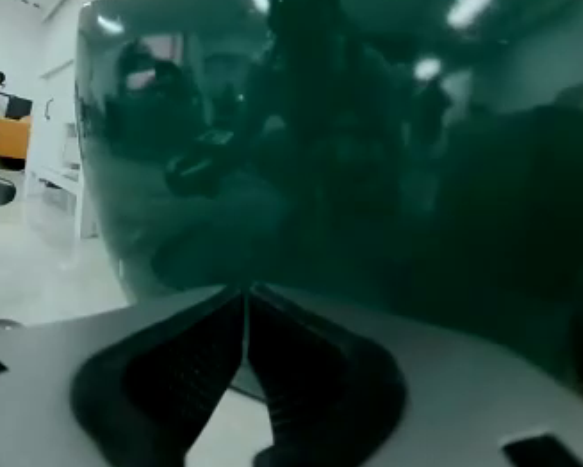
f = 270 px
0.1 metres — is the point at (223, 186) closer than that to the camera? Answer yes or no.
No
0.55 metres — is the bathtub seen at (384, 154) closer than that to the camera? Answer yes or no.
Yes
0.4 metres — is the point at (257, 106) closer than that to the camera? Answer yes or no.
Yes
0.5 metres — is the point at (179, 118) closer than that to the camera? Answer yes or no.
Yes
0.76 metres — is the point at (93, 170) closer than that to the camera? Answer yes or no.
Yes
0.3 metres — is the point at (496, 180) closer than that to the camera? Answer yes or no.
Yes
